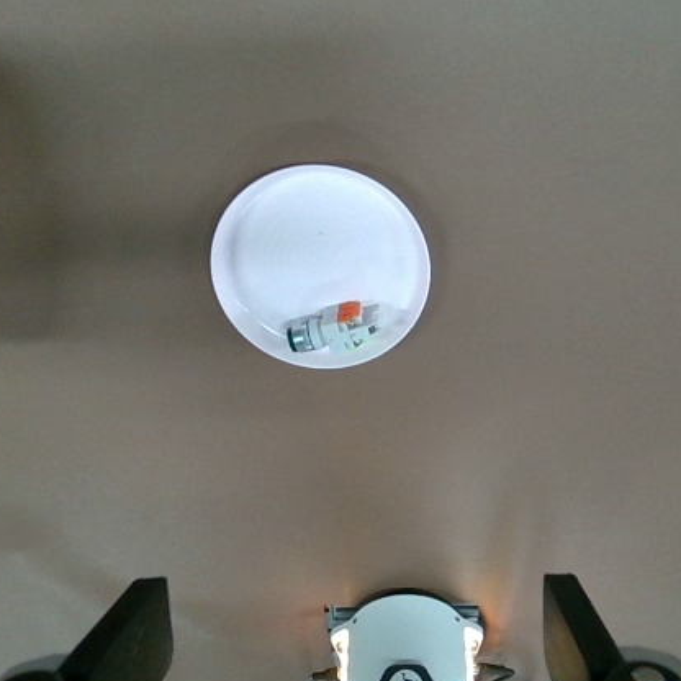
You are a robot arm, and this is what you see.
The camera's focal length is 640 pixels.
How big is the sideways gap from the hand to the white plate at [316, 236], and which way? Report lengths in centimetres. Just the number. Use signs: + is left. +5.4
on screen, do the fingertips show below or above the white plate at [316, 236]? below
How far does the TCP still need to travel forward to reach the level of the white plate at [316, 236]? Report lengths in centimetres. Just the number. 38.3
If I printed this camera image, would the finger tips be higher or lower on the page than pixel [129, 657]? higher
